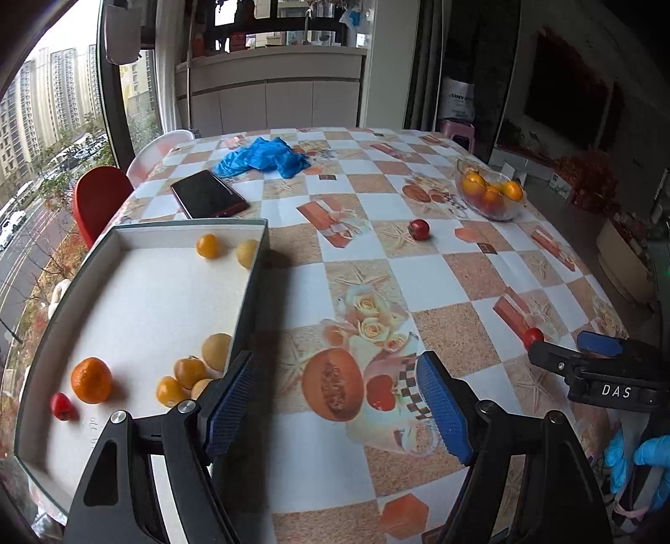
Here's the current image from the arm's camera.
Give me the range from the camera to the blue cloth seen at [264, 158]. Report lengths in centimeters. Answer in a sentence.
The depth of the blue cloth seen at [264, 158] is 36.3 cm.
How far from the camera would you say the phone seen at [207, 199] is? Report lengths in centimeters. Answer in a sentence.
The distance between the lens and the phone seen at [207, 199] is 30.2 cm.
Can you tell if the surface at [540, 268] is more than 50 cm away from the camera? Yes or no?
No.
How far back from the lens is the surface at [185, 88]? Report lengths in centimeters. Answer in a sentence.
The camera is separated from the surface at [185, 88] by 98.7 cm.
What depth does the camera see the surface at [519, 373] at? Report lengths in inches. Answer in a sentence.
Along the camera's viewing axis, the surface at [519, 373] is 6.7 in out.
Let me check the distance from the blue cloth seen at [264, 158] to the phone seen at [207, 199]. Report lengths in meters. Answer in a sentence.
Between the blue cloth seen at [264, 158] and the phone seen at [207, 199], the distance is 0.121 m.
